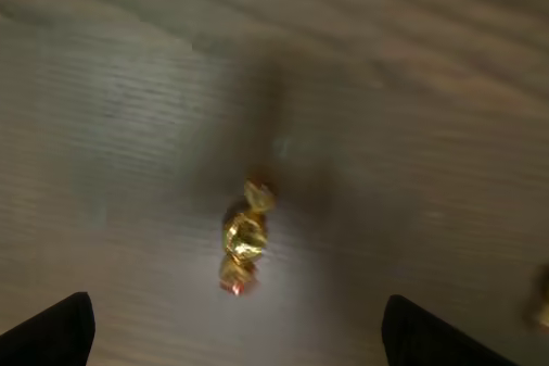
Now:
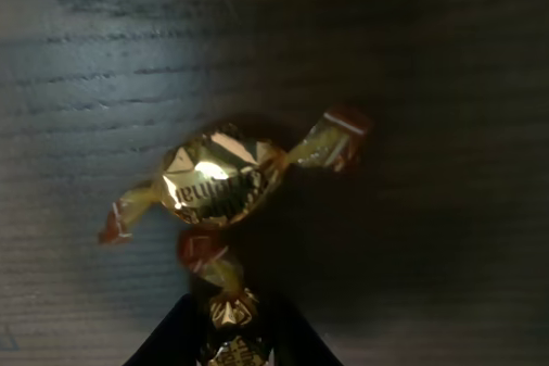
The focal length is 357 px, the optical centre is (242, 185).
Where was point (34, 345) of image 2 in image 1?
[421, 277]
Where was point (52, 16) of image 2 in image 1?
[541, 116]
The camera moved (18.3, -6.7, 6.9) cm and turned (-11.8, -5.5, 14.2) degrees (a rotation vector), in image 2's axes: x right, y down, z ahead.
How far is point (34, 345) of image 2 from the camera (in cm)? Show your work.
Same point in image 1: (421, 277)
Lens distortion: small
With the camera's turn undone = (421, 277) rotated by (11.8, 5.5, -14.2) degrees = (471, 153)
Shift in x = 471 - 34 = 437 px
Pixels from centre = 471 - 242 = 229 px
Depth = (focal length * move right - pixels from centre * move ahead) / shift = (357 * 18.3 - 229 * 6.9) / 437 = (6533.1 - 1580.1) / 437 = 4953 / 437 = 11.3 cm
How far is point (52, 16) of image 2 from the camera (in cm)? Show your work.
Same point in image 1: (541, 116)
Lens distortion: small
With the camera's turn undone = (541, 116) rotated by (11.8, 5.5, -14.2) degrees = (595, -68)
Shift in x = 595 - 52 = 543 px
Pixels from centre = 595 - 242 = 353 px
Depth = (focal length * move right - pixels from centre * move ahead) / shift = (357 * 18.3 - 353 * 6.9) / 543 = (6533.1 - 2435.7) / 543 = 4097.4 / 543 = 7.5 cm
